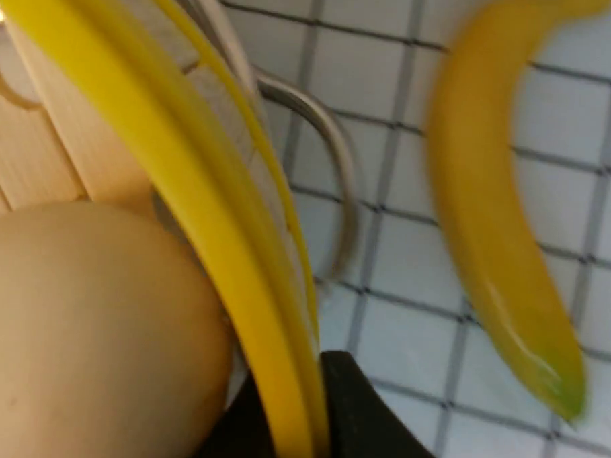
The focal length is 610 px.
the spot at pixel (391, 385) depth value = 0.294 metres
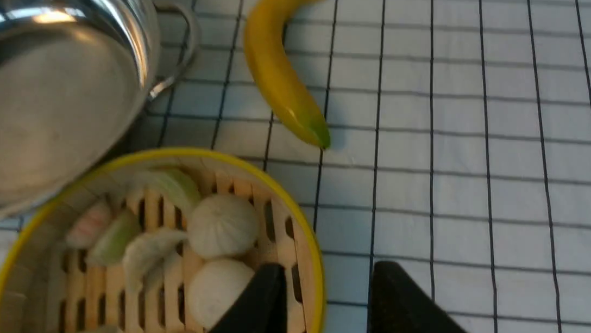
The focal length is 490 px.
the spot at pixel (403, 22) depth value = 0.482 metres
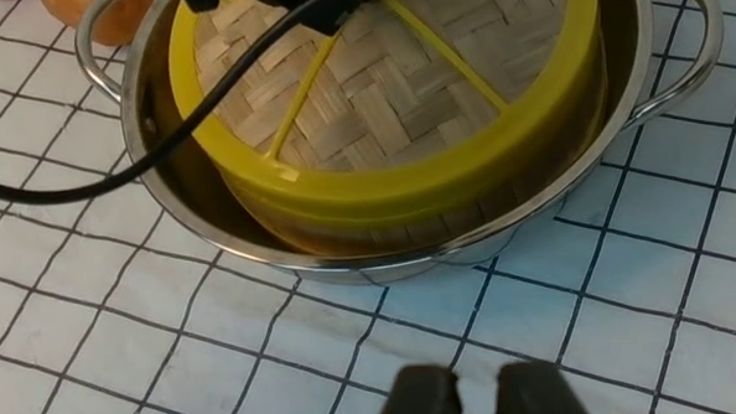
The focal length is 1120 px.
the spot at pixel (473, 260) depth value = 0.562 metres
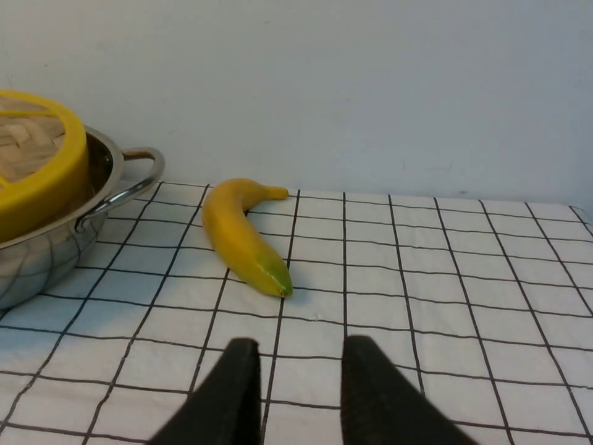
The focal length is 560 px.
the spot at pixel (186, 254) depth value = 0.472 metres
